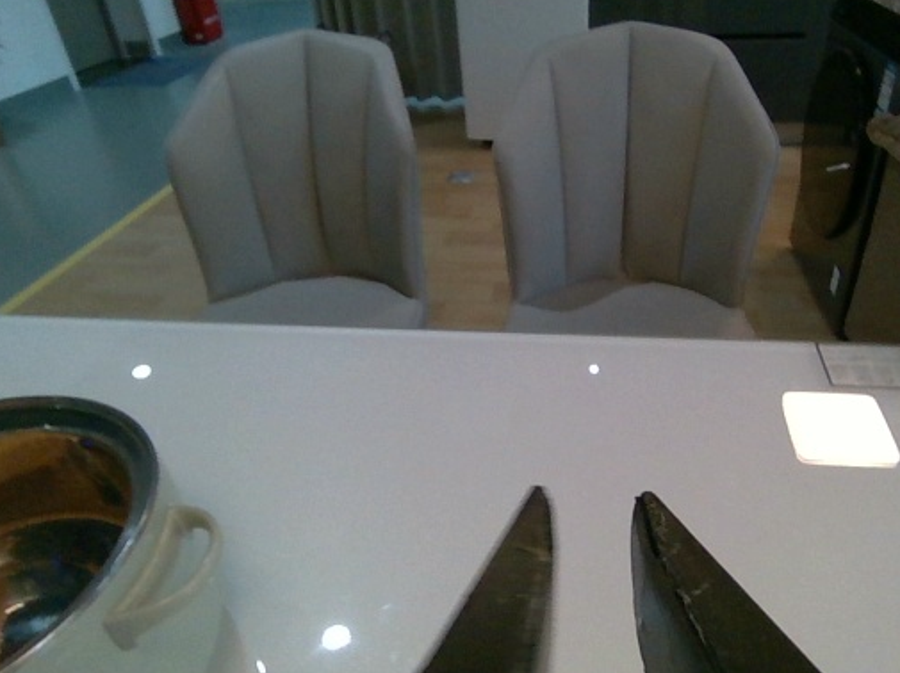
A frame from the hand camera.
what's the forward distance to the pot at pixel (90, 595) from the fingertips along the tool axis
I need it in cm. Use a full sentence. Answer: The approach depth from the fingertips to the pot at pixel (90, 595) is about 15.2 centimeters.
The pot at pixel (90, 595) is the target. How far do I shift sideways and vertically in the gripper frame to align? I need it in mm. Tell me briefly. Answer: Go 215 millimeters to the left and 193 millimeters down.
